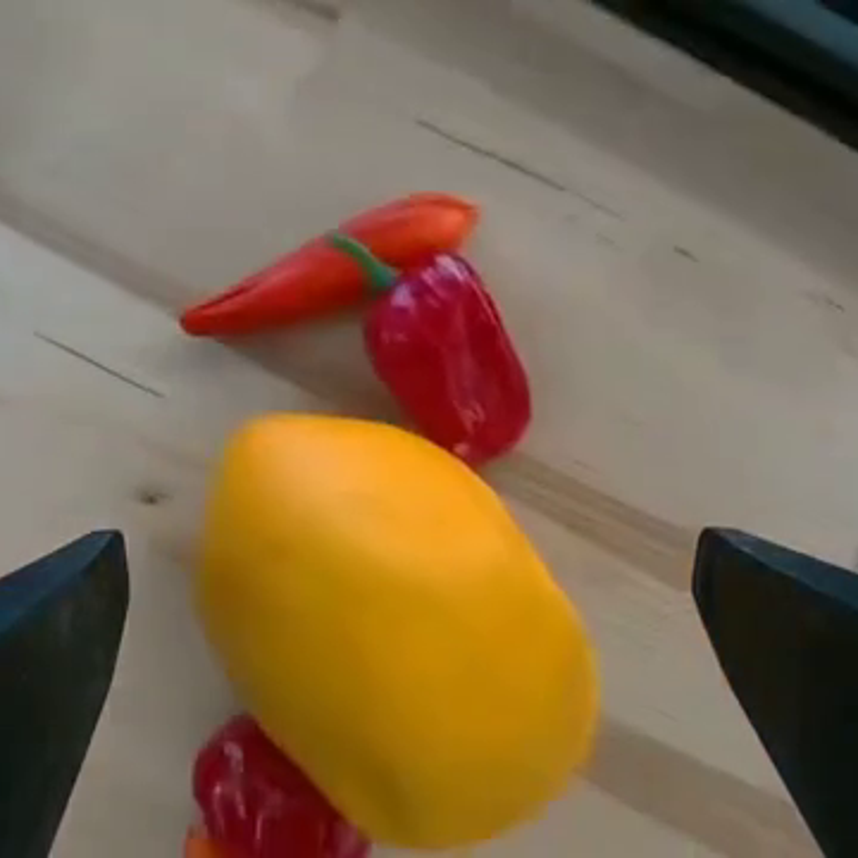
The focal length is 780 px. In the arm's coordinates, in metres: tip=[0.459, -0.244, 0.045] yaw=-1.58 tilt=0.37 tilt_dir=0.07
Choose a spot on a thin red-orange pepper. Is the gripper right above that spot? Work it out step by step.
Thin red-orange pepper: pixel (327, 270)
Spot straight below the gripper: (427, 563)
Gap right in the picture ~ -0.016 m
Gap up in the picture ~ 0.049 m
Picture right, in the arm's axes = (cos(yaw), sin(yaw)) = (cos(-1.58), sin(-1.58)) = (-0.009, -1.000)
Picture up, in the arm's axes = (-sin(yaw), cos(yaw)) = (1.000, -0.009)
Move = gap right * picture right + gap up * picture up = -0.016 * (-0.009, -1.000) + 0.049 * (1.000, -0.009) = (0.049, 0.016) m
Goal = tip + move = (0.459, -0.244) + (0.049, 0.016) = (0.508, -0.228) m
Length of the move = sqrt(0.049**2 + 0.016**2) = 0.052 m
Lined up (within 0.02 m)? 0.052 >= 0.02, so no
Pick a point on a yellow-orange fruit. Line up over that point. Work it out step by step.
Yellow-orange fruit: pixel (396, 632)
Spot straight below the gripper: (427, 563)
Gap right in the picture ~ -0.005 m
Gap up in the picture ~ -0.008 m
Picture right, in the arm's axes = (cos(yaw), sin(yaw)) = (cos(-1.58), sin(-1.58)) = (-0.009, -1.000)
Picture up, in the arm's axes = (-sin(yaw), cos(yaw)) = (1.000, -0.009)
Move = gap right * picture right + gap up * picture up = -0.005 * (-0.009, -1.000) + (-0.008) * (1.000, -0.009) = (-0.008, 0.005) m
Goal = tip + move = (0.459, -0.244) + (-0.008, 0.005) = (0.451, -0.239) m
Length of the move = sqrt((-0.008)**2 + 0.005**2) = 0.009 m
Lined up before moving (within 0.02 m)? 0.009 < 0.02, so yes
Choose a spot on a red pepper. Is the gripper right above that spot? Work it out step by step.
Red pepper: pixel (446, 353)
Spot straight below the gripper: (427, 563)
Gap right in the picture ~ 0.005 m
Gap up in the picture ~ 0.033 m
Picture right, in the arm's axes = (cos(yaw), sin(yaw)) = (cos(-1.58), sin(-1.58)) = (-0.009, -1.000)
Picture up, in the arm's axes = (-sin(yaw), cos(yaw)) = (1.000, -0.009)
Move = gap right * picture right + gap up * picture up = 0.005 * (-0.009, -1.000) + 0.033 * (1.000, -0.009) = (0.033, -0.005) m
Goal = tip + move = (0.459, -0.244) + (0.033, -0.005) = (0.492, -0.249) m
Length of the move = sqrt(0.033**2 + (-0.005)**2) = 0.033 m
Lined up (within 0.02 m)? 0.033 >= 0.02, so no
